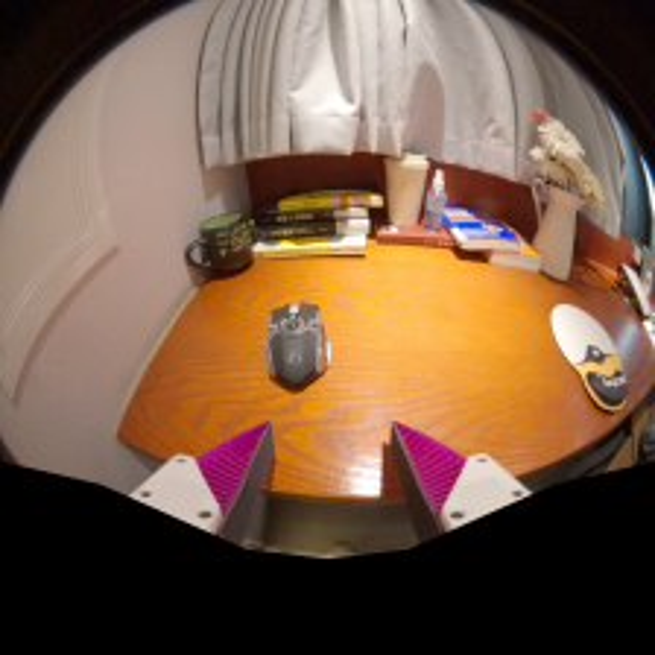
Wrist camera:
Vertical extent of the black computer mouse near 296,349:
0.036 m
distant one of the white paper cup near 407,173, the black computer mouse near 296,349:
the white paper cup
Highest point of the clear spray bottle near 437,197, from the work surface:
0.147 m
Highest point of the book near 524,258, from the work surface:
0.037 m
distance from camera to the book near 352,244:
0.440 m
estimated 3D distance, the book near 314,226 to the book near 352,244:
0.084 m
